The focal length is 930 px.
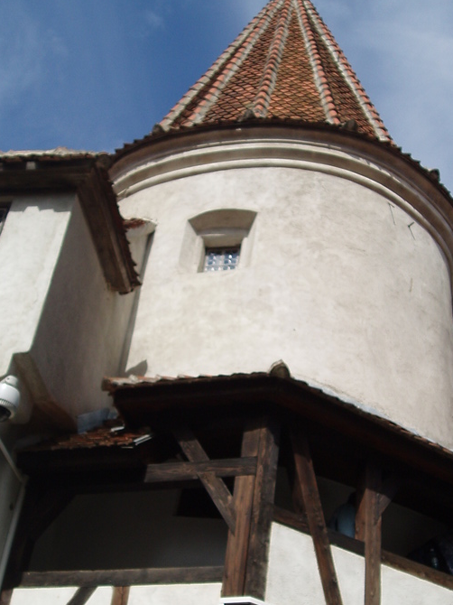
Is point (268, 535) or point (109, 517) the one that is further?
point (109, 517)

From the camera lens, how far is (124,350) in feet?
36.2

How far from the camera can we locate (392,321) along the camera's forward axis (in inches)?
445

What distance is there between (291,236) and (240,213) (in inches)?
30.9

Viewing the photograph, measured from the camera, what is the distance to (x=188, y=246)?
39.0 feet

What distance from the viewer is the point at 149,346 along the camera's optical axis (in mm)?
10897

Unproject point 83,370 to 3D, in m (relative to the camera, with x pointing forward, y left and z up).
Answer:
(9.67, 1.49, -0.71)

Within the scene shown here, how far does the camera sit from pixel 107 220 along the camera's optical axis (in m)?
10.0

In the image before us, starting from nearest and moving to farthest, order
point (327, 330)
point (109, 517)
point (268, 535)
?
point (268, 535), point (109, 517), point (327, 330)

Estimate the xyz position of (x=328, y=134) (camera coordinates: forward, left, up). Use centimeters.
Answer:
(1257, -139, 227)

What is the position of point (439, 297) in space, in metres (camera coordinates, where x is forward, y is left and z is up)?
(12.47, -2.88, 0.07)

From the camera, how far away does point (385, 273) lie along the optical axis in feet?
38.5

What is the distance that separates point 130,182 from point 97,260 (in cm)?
311

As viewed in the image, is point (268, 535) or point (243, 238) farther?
point (243, 238)

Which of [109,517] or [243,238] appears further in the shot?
[243,238]

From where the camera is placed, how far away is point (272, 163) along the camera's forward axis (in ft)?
40.4

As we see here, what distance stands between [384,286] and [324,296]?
0.99 m

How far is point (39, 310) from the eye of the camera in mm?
8521

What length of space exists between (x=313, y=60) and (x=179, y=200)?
190 inches

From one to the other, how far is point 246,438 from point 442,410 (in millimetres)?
4093

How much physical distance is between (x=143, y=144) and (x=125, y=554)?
6.40m

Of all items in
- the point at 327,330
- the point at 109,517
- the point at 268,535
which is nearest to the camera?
the point at 268,535

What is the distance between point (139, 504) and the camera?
904cm
